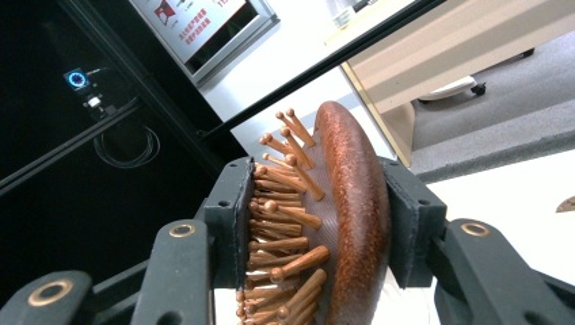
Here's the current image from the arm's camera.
The point at column 422, row 163 is less than 80 centimetres from camera, true?
a: No
b: Yes
Answer: a: No
Work out how far the brush at column 319, row 224 is from the camera's viewpoint.
a: 9 centimetres
b: 17 centimetres
Answer: a: 9 centimetres
How far does the camera sit from the point at column 56, row 255?
a: 107 centimetres
b: 453 centimetres
c: 221 centimetres
Answer: a: 107 centimetres
Let me check the distance from the point at column 304, row 102 to the brush at column 319, row 224.
a: 138 centimetres
b: 73 centimetres
c: 39 centimetres
Answer: a: 138 centimetres
What depth does the camera see the point at column 304, row 102 at?
a: 143 centimetres
b: 66 centimetres
c: 97 centimetres
d: 45 centimetres
Answer: a: 143 centimetres
